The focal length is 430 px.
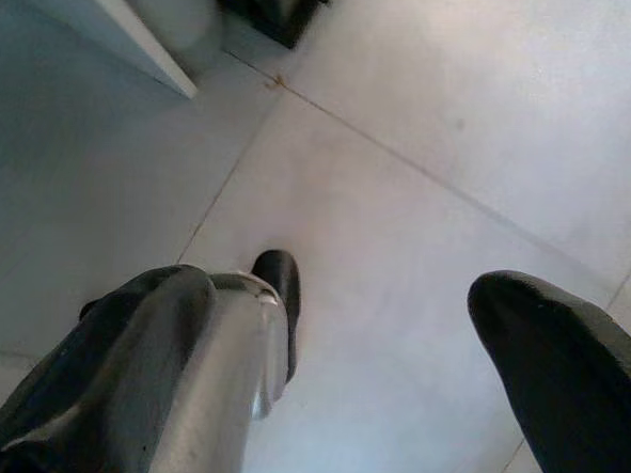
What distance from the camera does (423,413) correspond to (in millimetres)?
641

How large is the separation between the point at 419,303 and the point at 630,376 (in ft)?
1.934

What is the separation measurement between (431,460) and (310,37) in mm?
648

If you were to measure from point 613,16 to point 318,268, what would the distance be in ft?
1.850

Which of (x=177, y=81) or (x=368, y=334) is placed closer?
(x=177, y=81)

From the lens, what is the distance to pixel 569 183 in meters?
0.634

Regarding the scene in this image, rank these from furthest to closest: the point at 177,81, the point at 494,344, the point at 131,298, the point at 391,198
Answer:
1. the point at 391,198
2. the point at 177,81
3. the point at 494,344
4. the point at 131,298

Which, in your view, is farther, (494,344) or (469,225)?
(469,225)

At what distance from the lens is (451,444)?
0.644m

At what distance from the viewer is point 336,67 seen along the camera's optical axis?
2.034 ft

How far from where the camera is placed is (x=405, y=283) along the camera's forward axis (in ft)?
2.079

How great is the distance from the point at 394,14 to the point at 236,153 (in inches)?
11.96

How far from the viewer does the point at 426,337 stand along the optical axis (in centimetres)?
63.7

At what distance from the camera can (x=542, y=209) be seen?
63.5cm

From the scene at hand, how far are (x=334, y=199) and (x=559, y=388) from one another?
22.06 inches

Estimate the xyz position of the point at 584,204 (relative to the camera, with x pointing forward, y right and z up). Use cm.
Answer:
(63.7, 39.7, 4.7)

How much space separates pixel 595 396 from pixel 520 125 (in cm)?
64.7

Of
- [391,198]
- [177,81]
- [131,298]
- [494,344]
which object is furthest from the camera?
[391,198]

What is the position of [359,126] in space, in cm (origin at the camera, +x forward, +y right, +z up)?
(62.4, 6.4, 16.0)

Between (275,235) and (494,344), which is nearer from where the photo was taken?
(494,344)

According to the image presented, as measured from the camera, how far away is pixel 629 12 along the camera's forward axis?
0.629 meters

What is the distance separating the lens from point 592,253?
64.1 centimetres

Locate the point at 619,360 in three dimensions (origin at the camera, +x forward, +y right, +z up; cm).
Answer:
(6.4, 4.5, -1.8)
